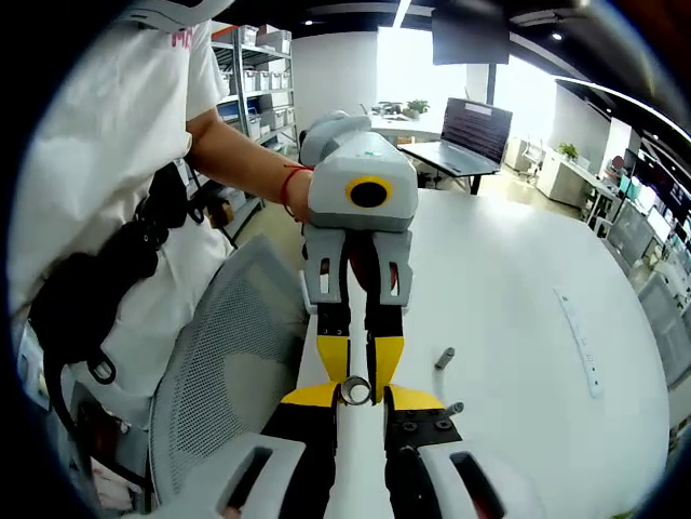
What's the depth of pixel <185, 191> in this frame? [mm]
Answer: 202 millimeters
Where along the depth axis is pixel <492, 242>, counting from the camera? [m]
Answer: 0.530 meters
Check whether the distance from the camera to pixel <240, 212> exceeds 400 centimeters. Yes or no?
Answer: no
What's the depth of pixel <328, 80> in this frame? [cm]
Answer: 273.6 centimeters
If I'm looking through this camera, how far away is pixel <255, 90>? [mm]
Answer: 1451 millimeters
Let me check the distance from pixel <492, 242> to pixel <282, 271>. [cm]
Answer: 52.0 centimeters
